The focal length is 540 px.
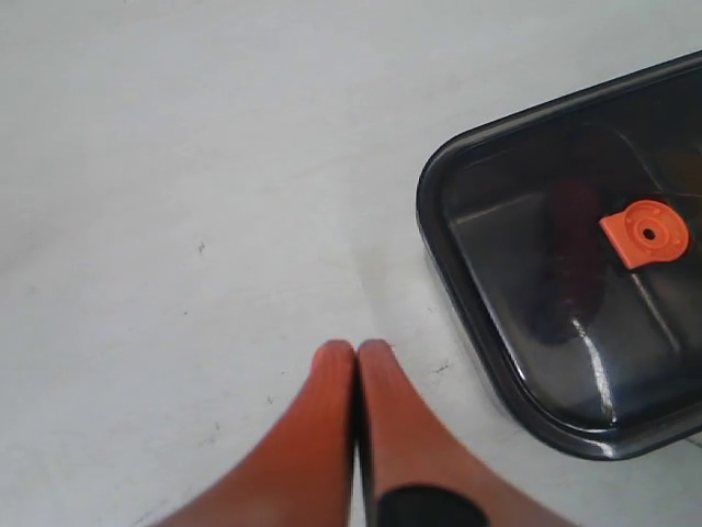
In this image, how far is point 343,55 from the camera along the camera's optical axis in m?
0.365

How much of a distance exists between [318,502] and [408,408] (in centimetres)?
2.8

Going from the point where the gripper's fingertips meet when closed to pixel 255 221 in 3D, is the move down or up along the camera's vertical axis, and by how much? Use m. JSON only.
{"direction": "up", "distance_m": 0.042}

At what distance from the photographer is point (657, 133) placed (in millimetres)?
292

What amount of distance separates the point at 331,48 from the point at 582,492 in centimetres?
29.9

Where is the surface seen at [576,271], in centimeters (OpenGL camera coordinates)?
(12.7, -1.8, -30.5)

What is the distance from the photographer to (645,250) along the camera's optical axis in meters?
0.282

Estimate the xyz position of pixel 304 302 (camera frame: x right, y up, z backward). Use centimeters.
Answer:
(-2.5, -3.5, -30.0)

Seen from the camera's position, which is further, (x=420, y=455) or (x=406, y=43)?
(x=406, y=43)

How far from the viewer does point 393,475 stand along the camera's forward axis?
6.9cm

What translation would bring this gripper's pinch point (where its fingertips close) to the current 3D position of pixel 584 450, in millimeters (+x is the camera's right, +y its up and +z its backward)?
(92, -52, -98)

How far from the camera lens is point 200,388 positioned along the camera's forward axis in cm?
28.2

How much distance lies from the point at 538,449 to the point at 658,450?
6.1 cm

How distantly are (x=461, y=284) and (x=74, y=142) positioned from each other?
25.4 centimetres

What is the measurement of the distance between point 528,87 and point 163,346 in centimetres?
27.5

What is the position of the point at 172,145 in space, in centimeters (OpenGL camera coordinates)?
(-11.0, 5.8, -33.8)

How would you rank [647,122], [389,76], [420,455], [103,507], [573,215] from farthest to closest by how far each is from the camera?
[389,76] > [573,215] > [647,122] > [103,507] > [420,455]

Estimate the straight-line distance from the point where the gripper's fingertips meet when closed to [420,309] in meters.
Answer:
0.183

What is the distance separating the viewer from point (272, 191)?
0.326m

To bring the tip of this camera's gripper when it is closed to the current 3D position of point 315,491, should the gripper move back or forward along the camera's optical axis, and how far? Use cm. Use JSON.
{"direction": "back", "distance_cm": 5.5}

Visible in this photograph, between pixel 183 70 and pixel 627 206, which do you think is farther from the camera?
pixel 183 70

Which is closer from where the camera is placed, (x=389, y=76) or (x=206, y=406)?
(x=206, y=406)

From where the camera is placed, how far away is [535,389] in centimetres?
28.3

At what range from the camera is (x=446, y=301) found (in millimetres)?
300

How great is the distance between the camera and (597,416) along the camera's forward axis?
0.278 m

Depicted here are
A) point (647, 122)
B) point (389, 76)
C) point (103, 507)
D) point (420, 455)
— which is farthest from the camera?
point (389, 76)

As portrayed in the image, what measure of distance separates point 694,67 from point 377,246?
7.61 inches
